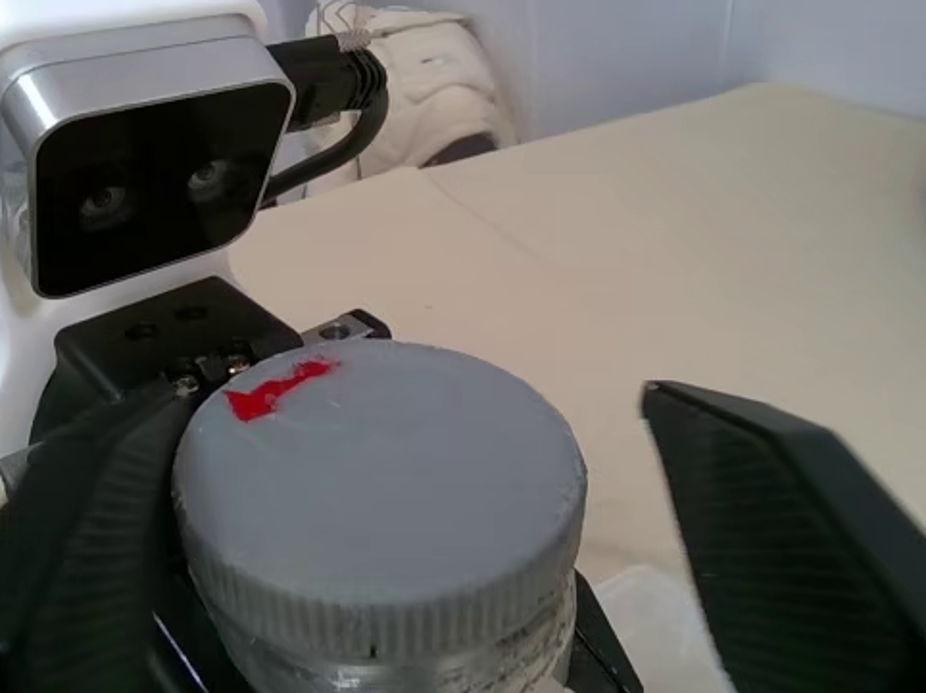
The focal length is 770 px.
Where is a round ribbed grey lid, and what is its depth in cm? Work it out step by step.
Location: (394, 513)
Edges: (175, 500), (583, 500)
Size in pixels = 583 - 175 = 408 px
Real size ~ 4.5 cm
Distance from the camera = focal length * real size / size in pixels = 770 * 4.5 / 408 = 8.5 cm
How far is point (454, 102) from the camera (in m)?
1.044
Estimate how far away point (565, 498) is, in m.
0.083
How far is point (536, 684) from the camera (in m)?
0.088
